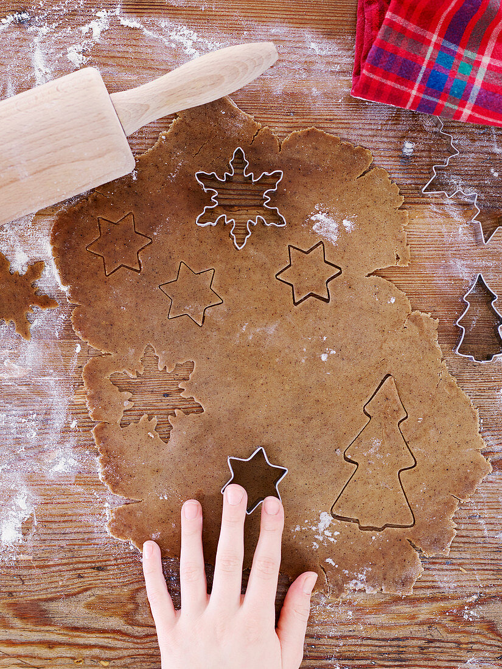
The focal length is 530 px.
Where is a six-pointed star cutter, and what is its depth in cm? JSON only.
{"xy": [269, 464], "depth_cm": 36.3}
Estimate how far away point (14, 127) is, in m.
0.30
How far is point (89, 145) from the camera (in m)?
0.30
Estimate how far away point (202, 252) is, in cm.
35.8
